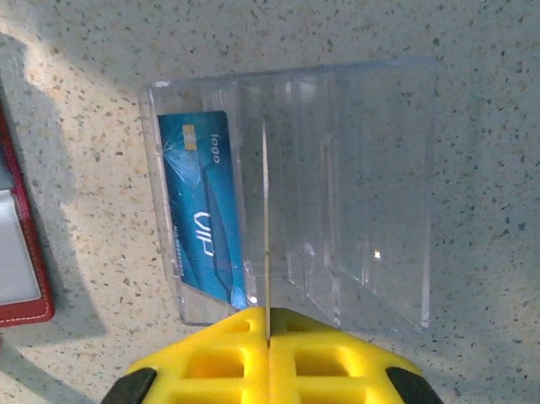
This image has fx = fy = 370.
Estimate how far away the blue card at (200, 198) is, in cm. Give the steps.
Real size ≈ 8.5 cm
Edge pixels: (192, 113), (211, 297)
Size in pixels = √((211 − 192)² + (297 − 113)²) = 185 px
Distance from the camera = focal length × real size / size in pixels = 370 × 8.5 / 185 = 17.0 cm
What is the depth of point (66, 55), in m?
0.179
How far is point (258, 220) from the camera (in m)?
0.196
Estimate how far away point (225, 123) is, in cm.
14.0
